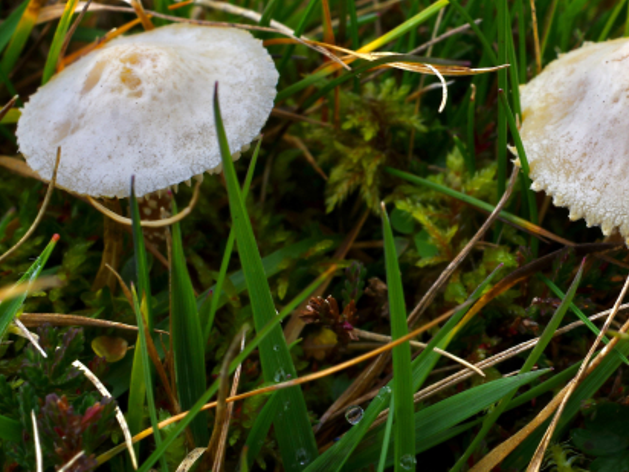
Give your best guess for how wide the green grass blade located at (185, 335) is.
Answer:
3 mm.
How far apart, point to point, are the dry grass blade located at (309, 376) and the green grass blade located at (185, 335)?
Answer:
18 mm.
